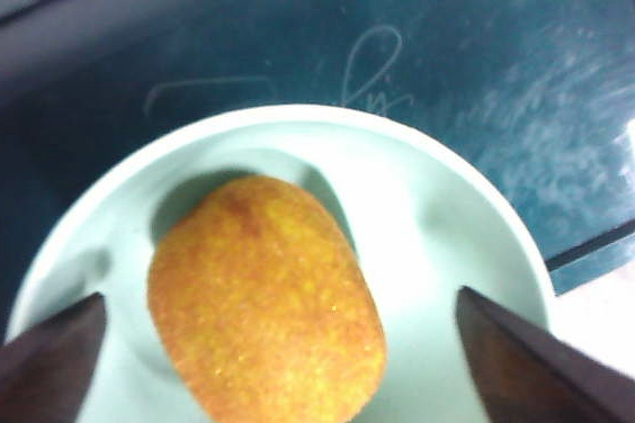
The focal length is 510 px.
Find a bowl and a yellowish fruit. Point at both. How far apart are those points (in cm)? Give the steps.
Bowl: at (444, 236), depth ~ 15.2 cm
Yellowish fruit: at (265, 308), depth ~ 12.1 cm
Difference in the image plane ~ 5.4 cm
Depth difference = 15.2 - 12.1 = 3.1 cm
Total distance = sqrt(difference in the image plane**2 + depth difference**2) = sqrt(5.4**2 + 3.1**2) = 6.2 cm
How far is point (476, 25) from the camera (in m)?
0.16
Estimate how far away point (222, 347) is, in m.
0.12
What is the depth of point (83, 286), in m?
0.13
